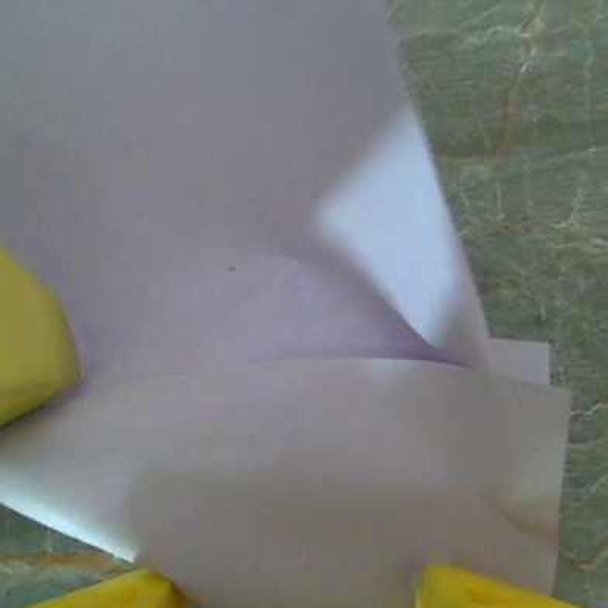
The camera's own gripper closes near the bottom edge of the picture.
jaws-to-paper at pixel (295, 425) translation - 0.002 m left, 0.017 m up, 0.022 m forward
